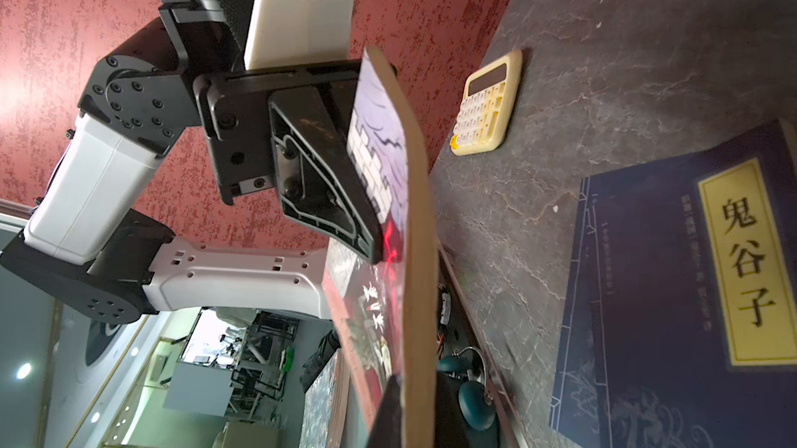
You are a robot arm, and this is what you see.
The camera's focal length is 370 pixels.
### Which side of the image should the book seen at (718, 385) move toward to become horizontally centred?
left

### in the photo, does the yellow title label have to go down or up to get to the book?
down

